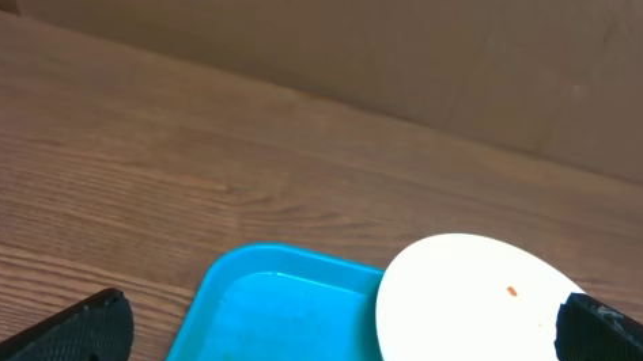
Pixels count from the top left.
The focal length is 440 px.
**Question:** closer to the fingers: the tray located at x=275, y=318 or the back white plate located at x=472, y=318
**Answer:** The tray.

